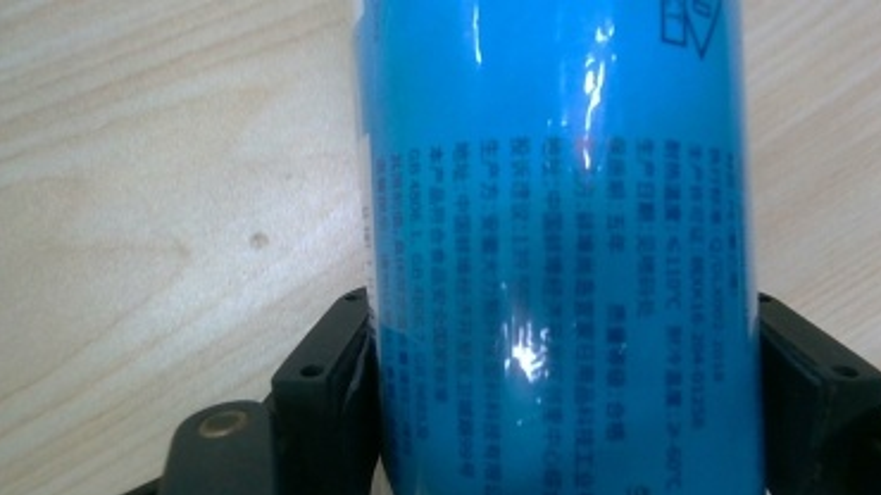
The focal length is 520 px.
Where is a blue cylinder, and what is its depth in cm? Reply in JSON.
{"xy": [553, 172], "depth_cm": 4.7}
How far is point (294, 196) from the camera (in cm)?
10.8
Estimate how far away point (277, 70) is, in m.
0.11
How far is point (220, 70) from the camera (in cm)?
10.5
